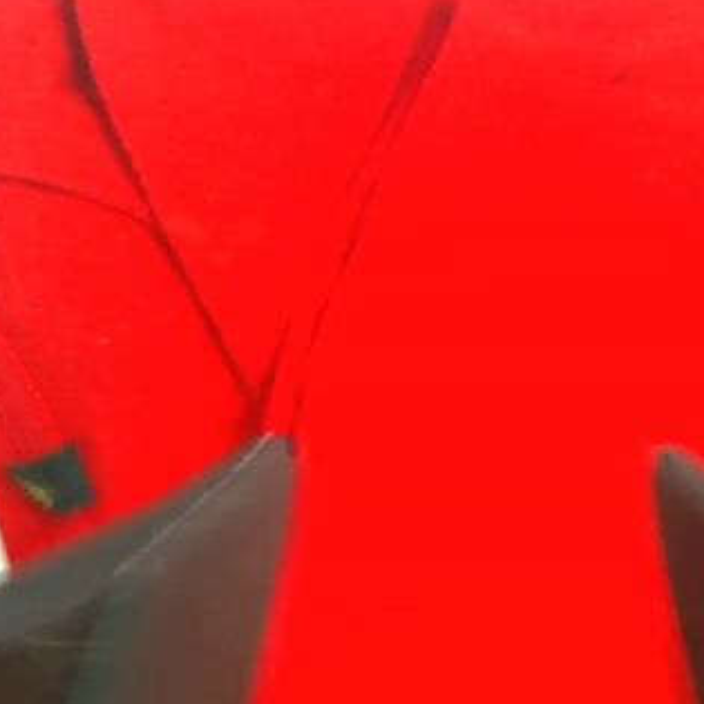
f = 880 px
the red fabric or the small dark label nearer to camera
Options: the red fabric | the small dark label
the small dark label

